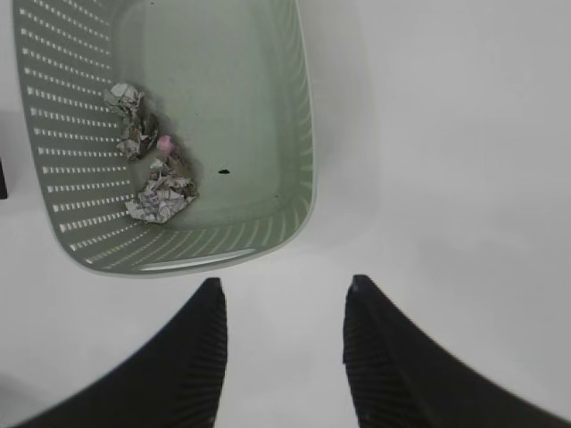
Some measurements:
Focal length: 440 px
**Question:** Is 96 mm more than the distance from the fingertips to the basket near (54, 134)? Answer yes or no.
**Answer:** no

